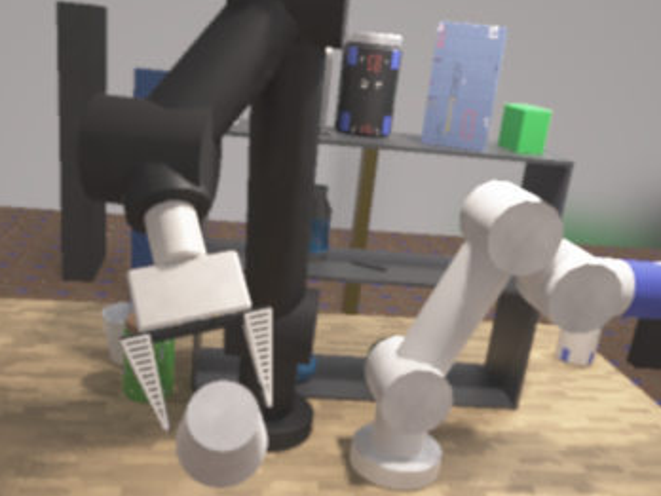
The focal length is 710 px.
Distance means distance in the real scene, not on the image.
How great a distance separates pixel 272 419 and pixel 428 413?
220 mm

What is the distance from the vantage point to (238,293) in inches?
25.06

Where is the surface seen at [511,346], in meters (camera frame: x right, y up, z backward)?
(0.299, -0.164, -1.180)

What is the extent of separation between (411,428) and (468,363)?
43.2 cm

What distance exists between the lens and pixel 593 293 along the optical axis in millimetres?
852

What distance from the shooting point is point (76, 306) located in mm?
1354

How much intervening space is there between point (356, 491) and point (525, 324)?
0.42 metres

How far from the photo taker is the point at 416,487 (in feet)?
2.96

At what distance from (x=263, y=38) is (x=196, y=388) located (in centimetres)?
58.2

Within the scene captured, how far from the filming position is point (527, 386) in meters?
1.24

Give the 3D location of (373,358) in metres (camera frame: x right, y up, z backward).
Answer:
(0.057, -0.146, -0.936)

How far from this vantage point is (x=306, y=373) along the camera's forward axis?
1127 millimetres

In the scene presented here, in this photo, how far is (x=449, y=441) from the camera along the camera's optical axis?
1030 mm

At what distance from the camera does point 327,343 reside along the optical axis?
132.4 centimetres

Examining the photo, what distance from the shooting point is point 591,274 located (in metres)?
0.84

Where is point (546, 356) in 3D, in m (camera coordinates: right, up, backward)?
(0.416, -0.211, -1.381)
